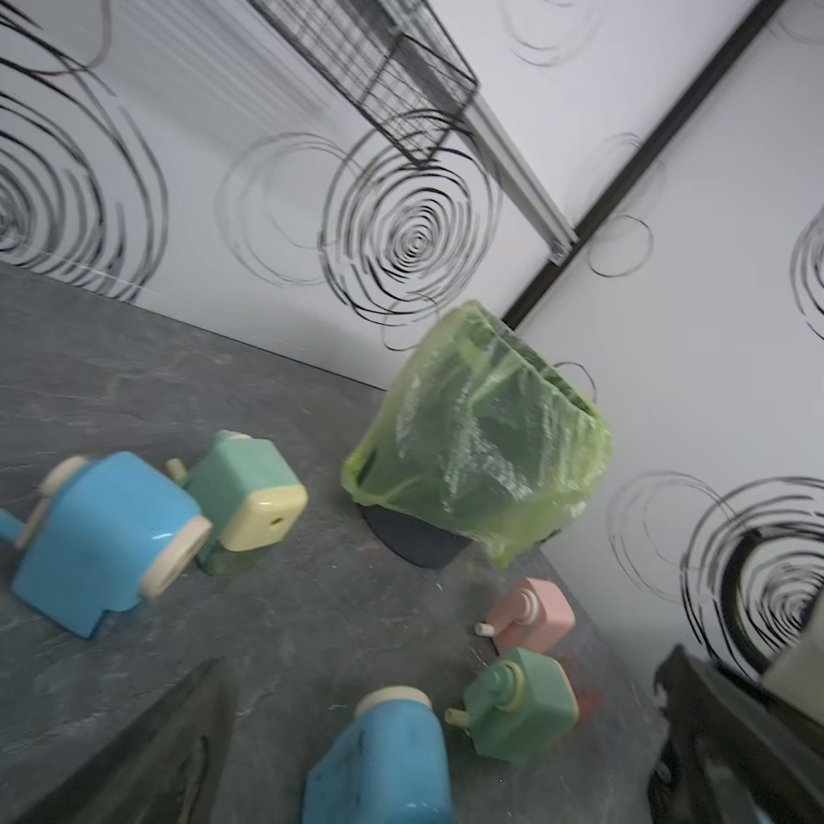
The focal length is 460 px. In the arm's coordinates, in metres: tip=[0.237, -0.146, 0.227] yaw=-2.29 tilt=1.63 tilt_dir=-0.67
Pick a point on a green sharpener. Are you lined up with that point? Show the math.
Green sharpener: pixel (520, 705)
Spot straight below the gripper: below the picture
Error right in the picture ≈ 0.216 m
Error up in the picture ≈ 0.192 m
Picture right, in the arm's axes = (cos(yaw), sin(yaw)) = (cos(-2.29), sin(-2.29)) = (-0.659, -0.752)
Picture up, in the arm's axes = (-sin(yaw), cos(yaw)) = (0.752, -0.659)
Move = error right × picture right + error up × picture up = 0.216 × (-0.659, -0.752) + 0.192 × (0.752, -0.659) = (0.002, -0.289) m
Goal = tip + move = (0.237, -0.146) + (0.002, -0.289) = (0.239, -0.435) m
Length of the move = √(0.002² + (-0.289)²) = 0.289 m
Lined up (within 0.02 m)? 0.289 ≥ 0.02, so no
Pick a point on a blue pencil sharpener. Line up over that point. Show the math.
Blue pencil sharpener: pixel (113, 533)
Spot straight below the gripper: below the picture
Error right in the picture ≈ -0.091 m
Error up in the picture ≈ 0.130 m
Picture right, in the arm's axes = (cos(yaw), sin(yaw)) = (cos(-2.29), sin(-2.29)) = (-0.659, -0.752)
Picture up, in the arm's axes = (-sin(yaw), cos(yaw)) = (0.752, -0.659)
Move = error right × picture right + error up × picture up = -0.091 × (-0.659, -0.752) + 0.130 × (0.752, -0.659) = (0.158, -0.017) m
Goal = tip + move = (0.237, -0.146) + (0.158, -0.017) = (0.395, -0.163) m
Length of the move = √(0.158² + (-0.017)²) = 0.159 m
Lined up before moving (within 0.02 m)? 0.159 ≥ 0.02, so no
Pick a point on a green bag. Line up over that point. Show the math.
Green bag: pixel (483, 450)
Spot straight below the gripper: below the picture
Error right in the picture ≈ 0.093 m
Error up in the picture ≈ 0.304 m
Picture right, in the arm's axes = (cos(yaw), sin(yaw)) = (cos(-2.29), sin(-2.29)) = (-0.659, -0.752)
Picture up, in the arm's axes = (-sin(yaw), cos(yaw)) = (0.752, -0.659)
Move = error right × picture right + error up × picture up = 0.093 × (-0.659, -0.752) + 0.304 × (0.752, -0.659) = (0.167, -0.270) m
Goal = tip + move = (0.237, -0.146) + (0.167, -0.270) = (0.404, -0.416) m
Length of the move = √(0.167² + (-0.270)²) = 0.317 m
Lined up before moving (within 0.02 m)? 0.317 ≥ 0.02, so no
